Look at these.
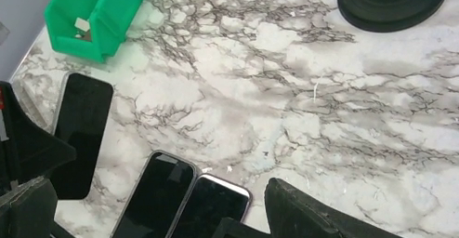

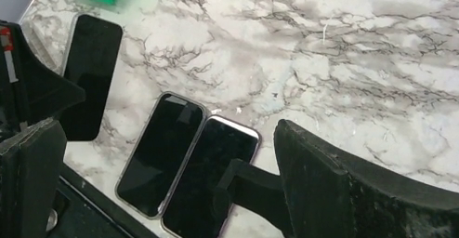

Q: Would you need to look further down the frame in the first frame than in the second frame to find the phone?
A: Yes.
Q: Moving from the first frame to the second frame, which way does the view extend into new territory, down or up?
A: Down.
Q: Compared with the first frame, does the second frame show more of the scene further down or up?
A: Down.
